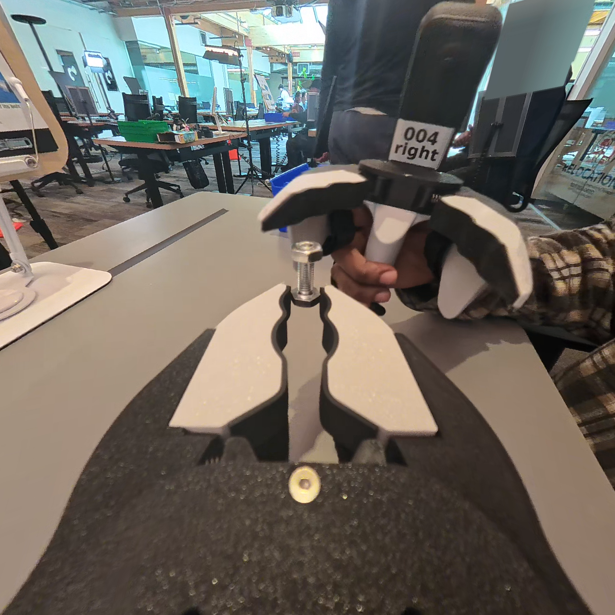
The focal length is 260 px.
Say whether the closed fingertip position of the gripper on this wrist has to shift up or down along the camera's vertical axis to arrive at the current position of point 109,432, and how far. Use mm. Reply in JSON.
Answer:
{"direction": "down", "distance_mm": 39}

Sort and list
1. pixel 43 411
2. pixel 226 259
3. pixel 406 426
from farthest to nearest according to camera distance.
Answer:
pixel 226 259 → pixel 43 411 → pixel 406 426

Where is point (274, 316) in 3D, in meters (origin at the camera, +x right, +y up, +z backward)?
(-0.013, -0.004, -0.101)

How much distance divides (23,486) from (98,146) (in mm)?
5831

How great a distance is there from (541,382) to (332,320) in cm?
28.2

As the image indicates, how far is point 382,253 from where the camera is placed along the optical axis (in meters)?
0.19

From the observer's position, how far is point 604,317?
27.5 cm

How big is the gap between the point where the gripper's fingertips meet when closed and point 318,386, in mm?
137

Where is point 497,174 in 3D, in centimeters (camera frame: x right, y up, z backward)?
(112.5, 78.5, -152.6)

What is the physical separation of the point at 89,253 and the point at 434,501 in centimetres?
59.6

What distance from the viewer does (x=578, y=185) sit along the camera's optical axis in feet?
8.77

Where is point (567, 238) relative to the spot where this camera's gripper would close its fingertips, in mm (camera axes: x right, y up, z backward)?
(289, 67, -143)

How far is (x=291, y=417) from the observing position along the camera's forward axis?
0.734 ft

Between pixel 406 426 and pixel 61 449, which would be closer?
pixel 406 426

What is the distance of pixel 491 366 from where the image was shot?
0.27 metres

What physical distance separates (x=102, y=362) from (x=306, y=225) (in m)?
0.26

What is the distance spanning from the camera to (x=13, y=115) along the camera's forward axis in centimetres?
29.4

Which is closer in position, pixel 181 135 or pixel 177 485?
pixel 177 485

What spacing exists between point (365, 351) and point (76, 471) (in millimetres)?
237

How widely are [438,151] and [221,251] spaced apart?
1.254 feet

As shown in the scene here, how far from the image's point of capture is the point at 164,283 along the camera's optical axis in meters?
0.39

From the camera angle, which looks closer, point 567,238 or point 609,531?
point 609,531

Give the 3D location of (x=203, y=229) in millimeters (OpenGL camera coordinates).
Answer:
(-225, 167, -556)

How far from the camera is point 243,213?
647mm

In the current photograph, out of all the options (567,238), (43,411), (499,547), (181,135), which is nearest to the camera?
(499,547)

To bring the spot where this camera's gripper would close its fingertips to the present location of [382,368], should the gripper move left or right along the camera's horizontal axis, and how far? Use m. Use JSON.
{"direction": "right", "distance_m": 0.024}

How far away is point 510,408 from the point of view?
0.23 metres
